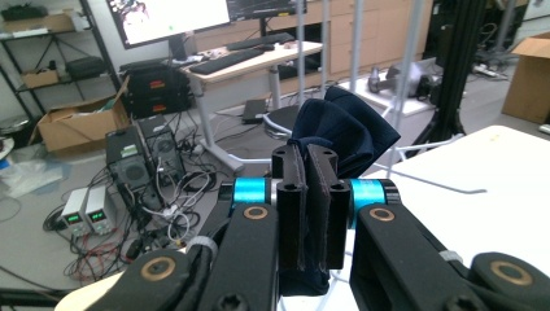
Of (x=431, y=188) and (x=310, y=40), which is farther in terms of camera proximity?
(x=310, y=40)

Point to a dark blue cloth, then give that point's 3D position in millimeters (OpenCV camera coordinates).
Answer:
(340,132), at (36, -13, 157)

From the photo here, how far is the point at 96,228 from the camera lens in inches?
53.80

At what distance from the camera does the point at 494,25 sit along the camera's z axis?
303.8 cm

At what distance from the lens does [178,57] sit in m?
1.59

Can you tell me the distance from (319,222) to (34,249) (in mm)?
1842

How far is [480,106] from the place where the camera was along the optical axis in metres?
2.23

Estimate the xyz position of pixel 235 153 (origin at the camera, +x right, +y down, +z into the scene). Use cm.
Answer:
(-27.6, -1.4, 195.5)

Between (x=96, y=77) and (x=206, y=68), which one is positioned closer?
(x=206, y=68)

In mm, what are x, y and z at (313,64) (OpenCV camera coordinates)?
(385, -928, 2851)

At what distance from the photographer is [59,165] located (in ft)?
6.78

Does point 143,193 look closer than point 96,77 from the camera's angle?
Yes

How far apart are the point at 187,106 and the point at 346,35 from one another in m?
1.73

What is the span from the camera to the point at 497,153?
1.929 feet

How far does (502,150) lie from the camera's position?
0.59m

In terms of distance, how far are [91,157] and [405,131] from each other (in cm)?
234.1

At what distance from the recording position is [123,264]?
4.063 feet

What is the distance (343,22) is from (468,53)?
5.554 feet
